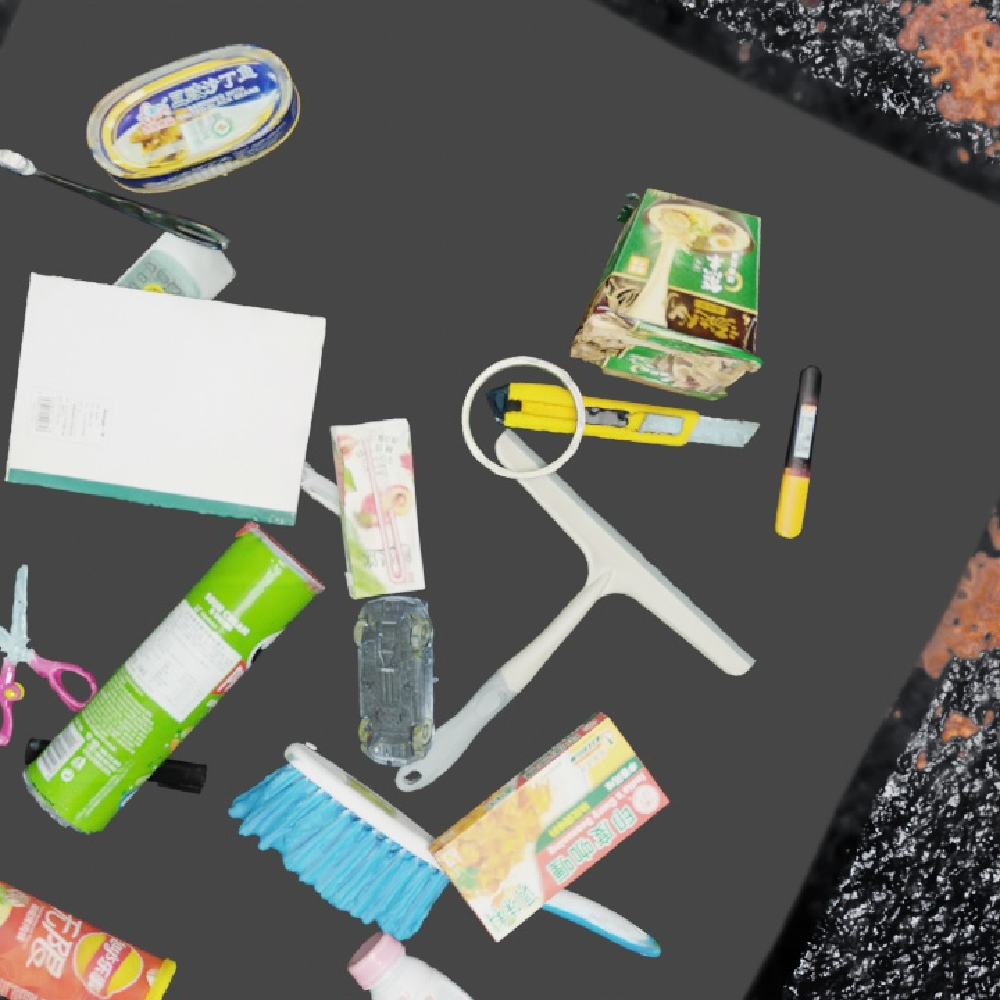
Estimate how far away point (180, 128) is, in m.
0.86
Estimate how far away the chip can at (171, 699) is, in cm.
88.6
